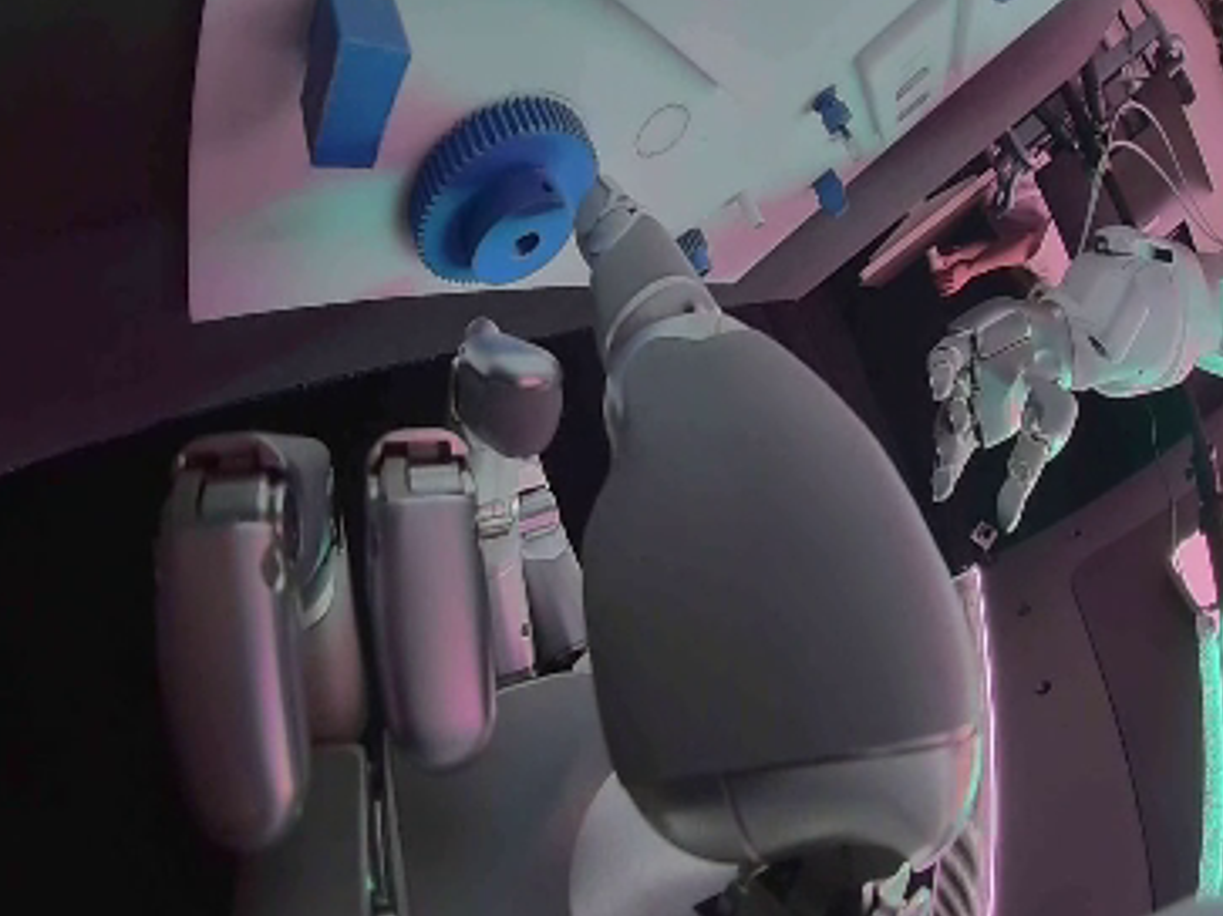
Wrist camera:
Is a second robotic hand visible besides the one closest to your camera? Yes, another robotic hand is visible on the right.
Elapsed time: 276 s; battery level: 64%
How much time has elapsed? 276 s
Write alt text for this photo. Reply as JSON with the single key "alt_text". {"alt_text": "A grey robotic hand seen from its wrist, near blue parts on a white surface, with a second robotic hand in the background."}
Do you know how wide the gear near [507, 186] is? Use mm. Approximately 55 mm
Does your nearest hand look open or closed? It looks open.
